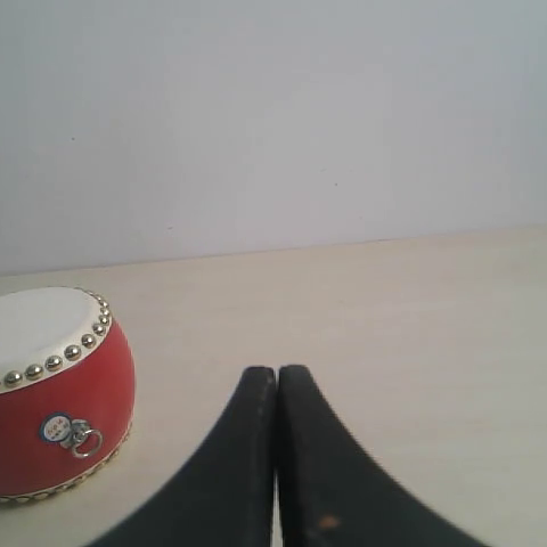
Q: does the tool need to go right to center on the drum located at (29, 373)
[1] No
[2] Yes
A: [1]
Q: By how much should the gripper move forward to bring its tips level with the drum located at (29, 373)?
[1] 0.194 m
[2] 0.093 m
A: [1]
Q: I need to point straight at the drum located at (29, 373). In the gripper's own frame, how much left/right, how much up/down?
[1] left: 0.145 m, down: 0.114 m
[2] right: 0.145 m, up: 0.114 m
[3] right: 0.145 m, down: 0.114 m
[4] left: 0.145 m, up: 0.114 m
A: [1]
